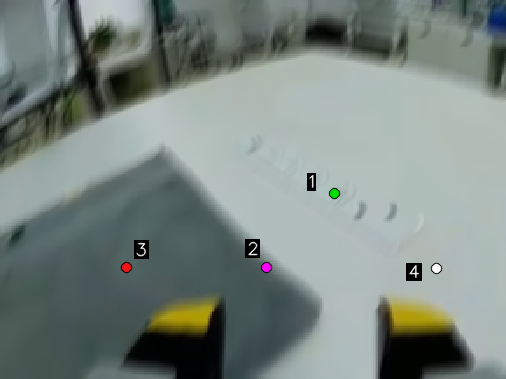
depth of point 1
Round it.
32 centimetres
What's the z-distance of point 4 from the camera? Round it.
21 centimetres
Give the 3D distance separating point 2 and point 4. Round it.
15 centimetres
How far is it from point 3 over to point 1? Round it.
24 centimetres
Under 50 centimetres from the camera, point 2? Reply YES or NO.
YES
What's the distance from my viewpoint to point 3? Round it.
28 centimetres
